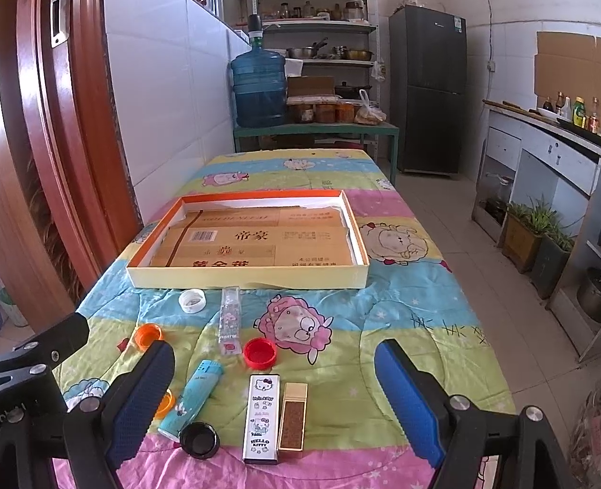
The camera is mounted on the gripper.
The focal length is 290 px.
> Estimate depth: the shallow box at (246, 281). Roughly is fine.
about 13 in
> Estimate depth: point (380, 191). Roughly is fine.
about 24 in
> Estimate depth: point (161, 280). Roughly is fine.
about 13 in
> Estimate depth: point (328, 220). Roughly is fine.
about 19 in
